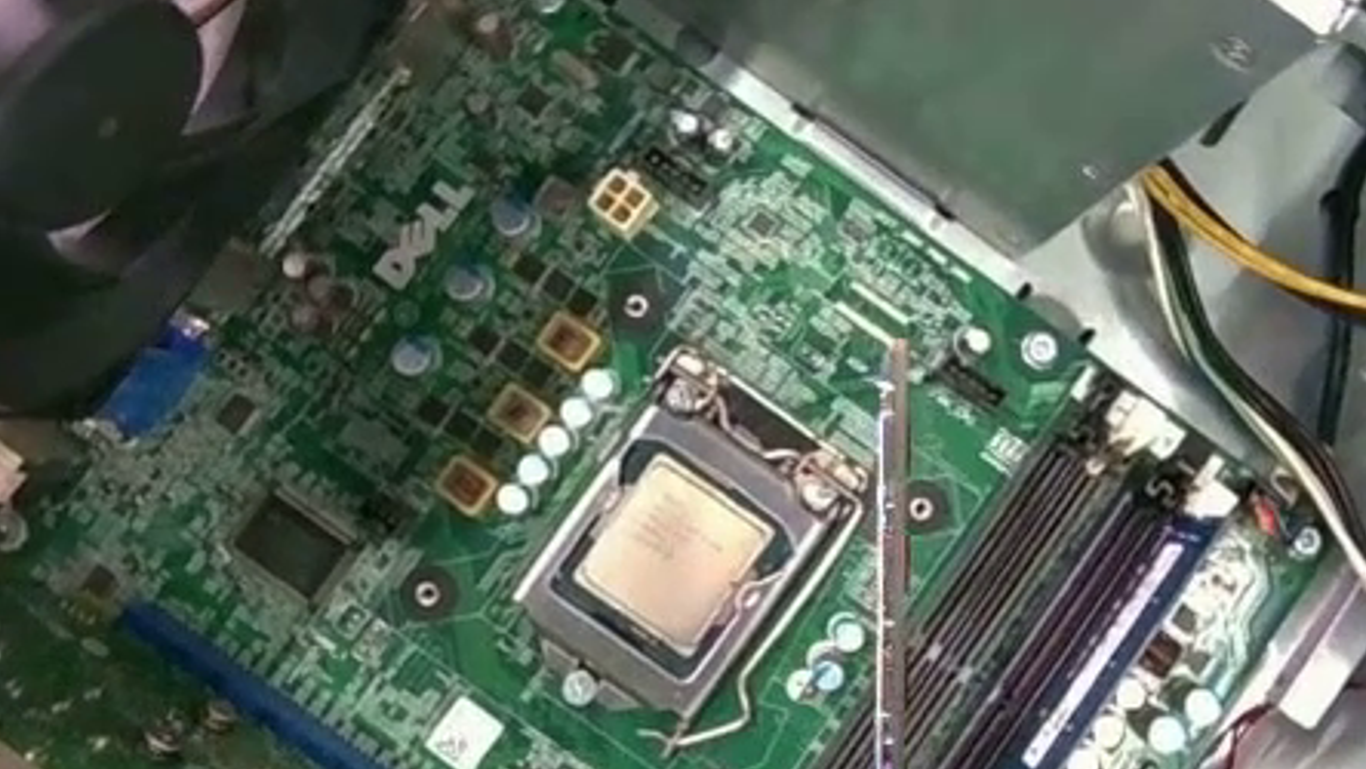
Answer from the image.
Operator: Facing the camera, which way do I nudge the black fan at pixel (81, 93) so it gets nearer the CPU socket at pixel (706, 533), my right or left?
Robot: left
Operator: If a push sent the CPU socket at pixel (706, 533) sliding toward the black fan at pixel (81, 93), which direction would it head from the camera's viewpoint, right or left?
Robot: left
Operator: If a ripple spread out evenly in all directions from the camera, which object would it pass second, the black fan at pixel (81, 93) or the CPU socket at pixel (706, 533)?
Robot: the CPU socket
